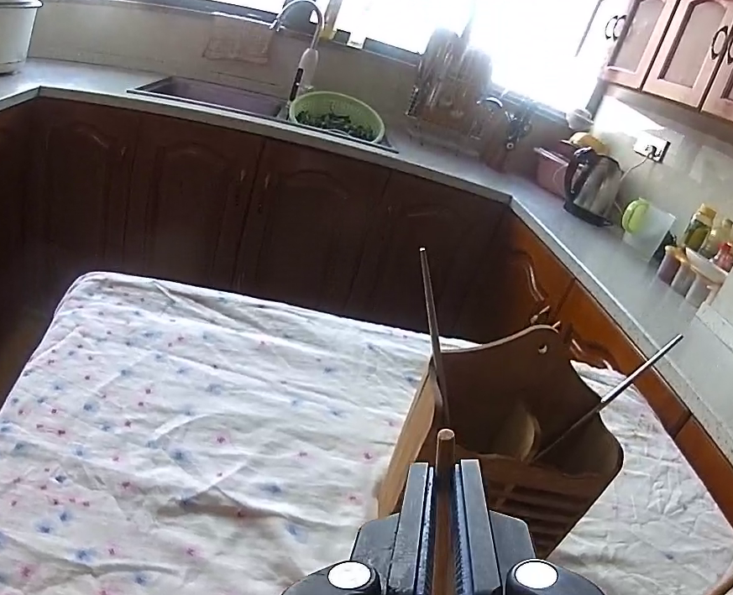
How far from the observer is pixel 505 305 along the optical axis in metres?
1.361

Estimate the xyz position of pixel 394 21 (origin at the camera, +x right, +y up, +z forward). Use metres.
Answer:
(0.077, 1.104, 1.862)

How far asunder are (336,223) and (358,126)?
1.326 ft

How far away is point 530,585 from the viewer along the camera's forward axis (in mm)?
70

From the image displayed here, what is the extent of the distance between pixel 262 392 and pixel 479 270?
1165mm

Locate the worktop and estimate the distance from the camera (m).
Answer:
(144, 432), 0.394 m

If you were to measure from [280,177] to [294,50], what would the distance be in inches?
25.33

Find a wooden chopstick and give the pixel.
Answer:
(439,588)

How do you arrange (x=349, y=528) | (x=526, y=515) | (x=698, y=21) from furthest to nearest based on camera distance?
(x=698, y=21)
(x=349, y=528)
(x=526, y=515)

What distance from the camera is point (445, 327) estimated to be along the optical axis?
5.323ft

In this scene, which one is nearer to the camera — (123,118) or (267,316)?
(267,316)

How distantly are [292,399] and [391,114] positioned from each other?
153.2cm

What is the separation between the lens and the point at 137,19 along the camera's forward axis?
1.605 meters

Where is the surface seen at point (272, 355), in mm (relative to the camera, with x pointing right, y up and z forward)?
(-99, -59, 538)

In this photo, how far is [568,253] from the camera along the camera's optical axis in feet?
3.659

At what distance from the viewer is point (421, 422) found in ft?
1.106

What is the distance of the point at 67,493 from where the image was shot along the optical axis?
0.317 metres

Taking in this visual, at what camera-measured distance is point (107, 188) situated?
4.372 feet

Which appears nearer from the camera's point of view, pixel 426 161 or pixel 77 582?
pixel 77 582
